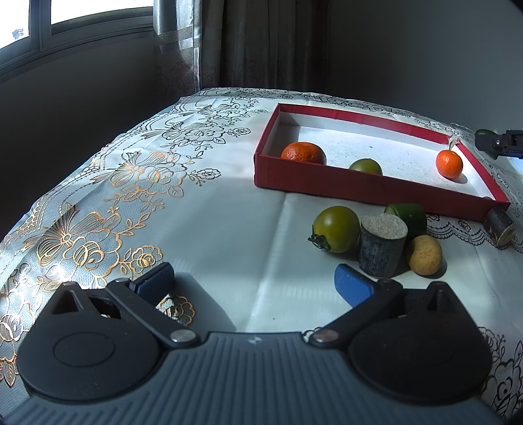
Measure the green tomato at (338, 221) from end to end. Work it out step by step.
Actual size ~ 3.1 cm
Opposite edges: (329, 251), (344, 206)
Apparent size = sqrt((344 - 329)**2 + (251 - 206)**2) = 47 px
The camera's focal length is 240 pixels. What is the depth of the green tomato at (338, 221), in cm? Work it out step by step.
Distance = focal length * actual size / apparent size = 240 * 3.1 / 47 = 15.8 cm
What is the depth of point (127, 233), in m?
0.17
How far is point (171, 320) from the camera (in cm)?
6.9
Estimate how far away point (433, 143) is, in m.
0.31
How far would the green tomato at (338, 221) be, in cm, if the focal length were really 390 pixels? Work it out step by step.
Distance = focal length * actual size / apparent size = 390 * 3.1 / 47 = 25.7 cm
